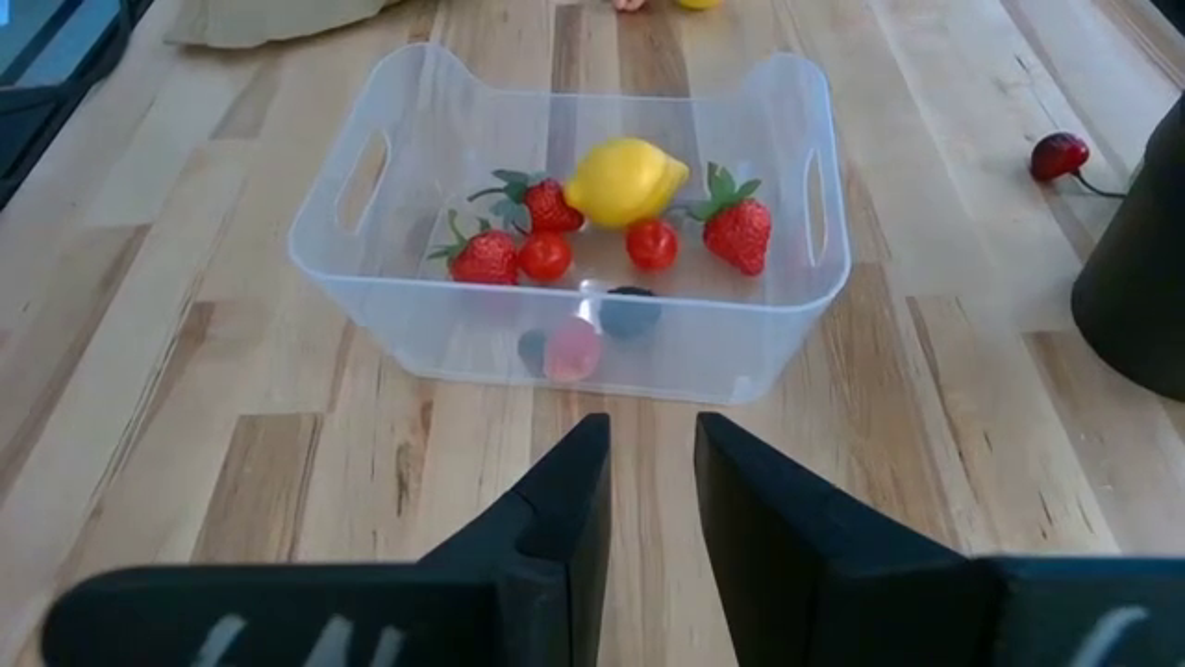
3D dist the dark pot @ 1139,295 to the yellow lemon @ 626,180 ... 21.7 cm
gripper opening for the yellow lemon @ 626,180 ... 4.6 cm
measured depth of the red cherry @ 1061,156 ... 31.5 cm
